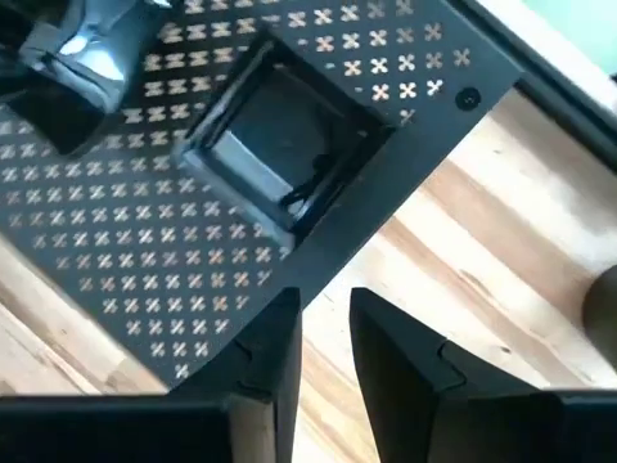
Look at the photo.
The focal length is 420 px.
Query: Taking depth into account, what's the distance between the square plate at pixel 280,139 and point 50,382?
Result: 13.3 inches
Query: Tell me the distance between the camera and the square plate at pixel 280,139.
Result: 6.7 inches
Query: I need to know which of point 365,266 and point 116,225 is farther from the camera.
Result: Point 365,266
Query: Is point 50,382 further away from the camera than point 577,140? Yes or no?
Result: Yes
